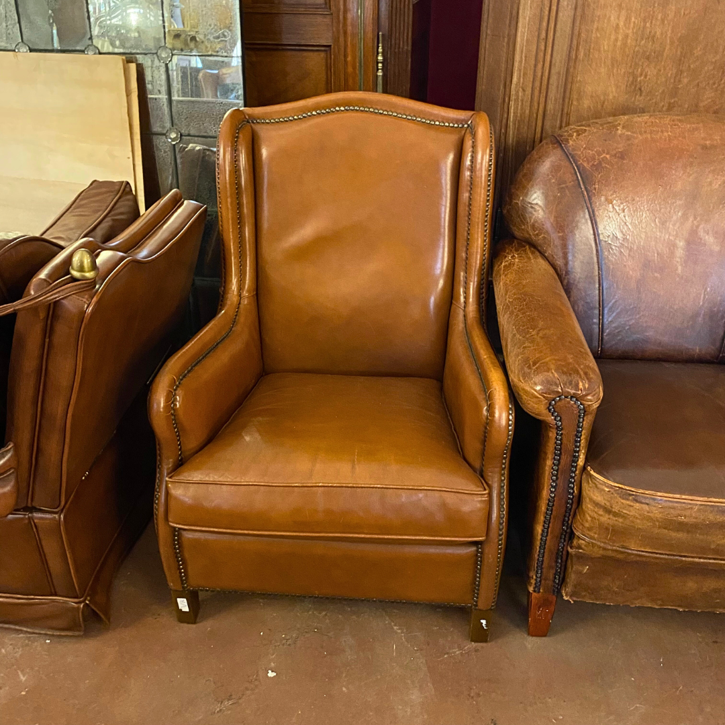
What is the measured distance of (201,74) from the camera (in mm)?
1809

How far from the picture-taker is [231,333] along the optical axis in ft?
5.07

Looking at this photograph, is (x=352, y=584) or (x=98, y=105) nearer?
(x=352, y=584)

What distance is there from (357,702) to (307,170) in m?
1.18

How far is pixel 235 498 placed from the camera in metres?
1.24

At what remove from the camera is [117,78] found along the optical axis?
183 cm

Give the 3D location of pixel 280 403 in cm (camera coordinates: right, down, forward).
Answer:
(-18, 9, 150)

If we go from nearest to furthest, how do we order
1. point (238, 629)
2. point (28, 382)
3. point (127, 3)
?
1. point (28, 382)
2. point (238, 629)
3. point (127, 3)

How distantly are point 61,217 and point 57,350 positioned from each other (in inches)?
21.8

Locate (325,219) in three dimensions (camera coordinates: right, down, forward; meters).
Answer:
(-0.09, -0.35, 1.63)

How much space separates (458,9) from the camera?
277cm

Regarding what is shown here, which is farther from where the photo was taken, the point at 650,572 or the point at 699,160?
the point at 699,160

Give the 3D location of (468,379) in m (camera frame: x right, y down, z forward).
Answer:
(0.22, 0.03, 1.35)

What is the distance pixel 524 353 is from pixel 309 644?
76 cm

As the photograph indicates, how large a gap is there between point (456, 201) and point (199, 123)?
78 cm

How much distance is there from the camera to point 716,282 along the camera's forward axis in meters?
1.66

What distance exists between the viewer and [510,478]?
1673 millimetres

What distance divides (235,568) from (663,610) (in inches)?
38.5

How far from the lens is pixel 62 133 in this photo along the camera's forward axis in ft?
6.29

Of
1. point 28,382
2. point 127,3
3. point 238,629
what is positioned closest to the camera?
point 28,382

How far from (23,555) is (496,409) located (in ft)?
3.21

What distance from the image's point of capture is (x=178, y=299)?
1617 millimetres

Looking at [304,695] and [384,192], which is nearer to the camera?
[304,695]
